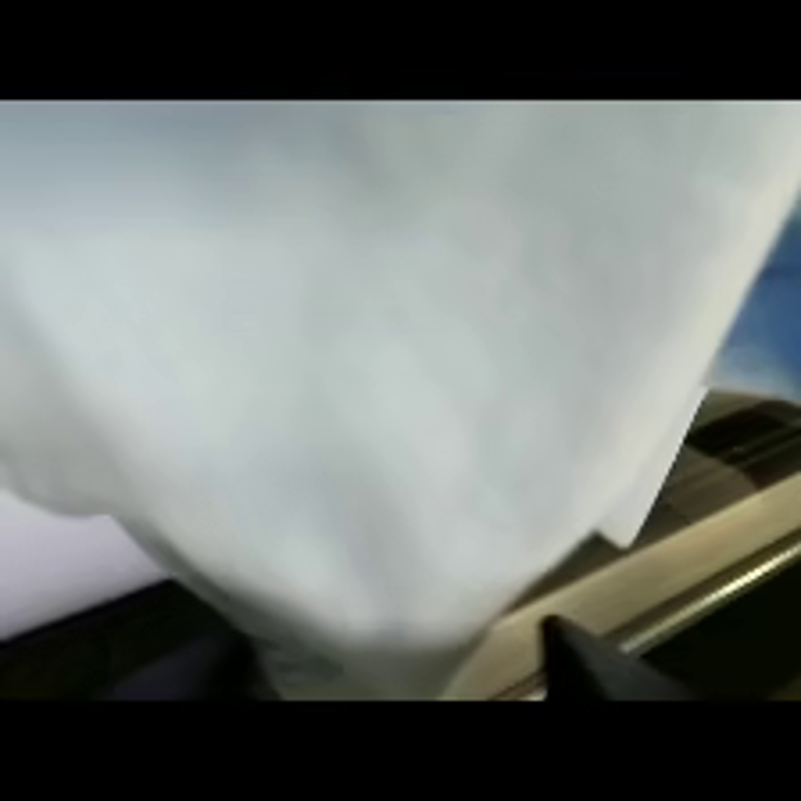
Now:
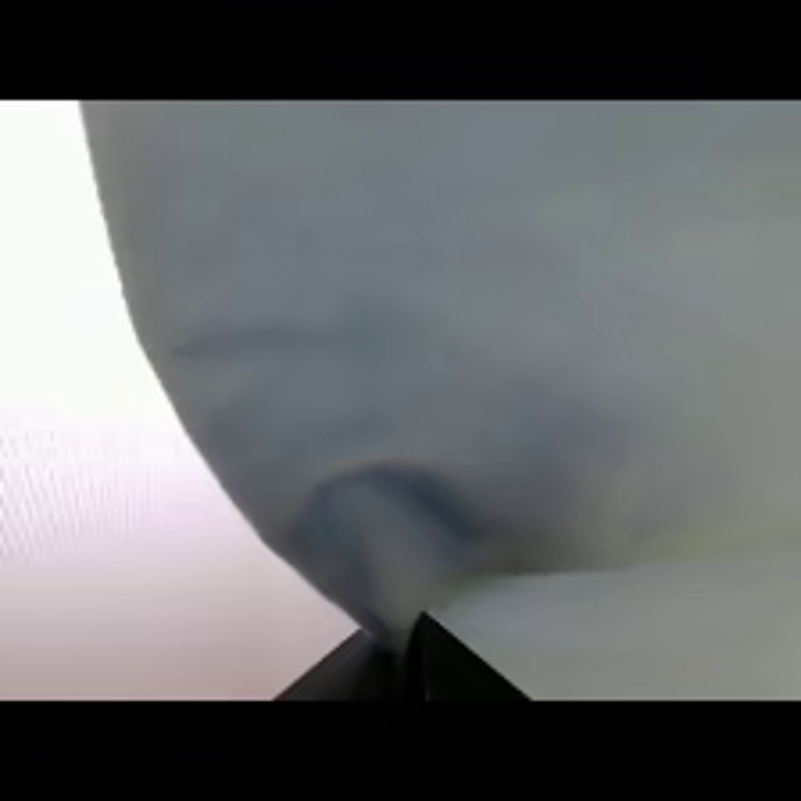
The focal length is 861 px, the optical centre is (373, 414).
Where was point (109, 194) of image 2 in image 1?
out of view
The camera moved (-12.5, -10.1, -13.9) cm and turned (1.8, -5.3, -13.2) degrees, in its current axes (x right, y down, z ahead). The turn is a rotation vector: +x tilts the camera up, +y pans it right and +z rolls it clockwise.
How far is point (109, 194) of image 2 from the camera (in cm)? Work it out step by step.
Match in image 1: out of view, so can't triangulate
Depth by eye ≈ 14.6 cm
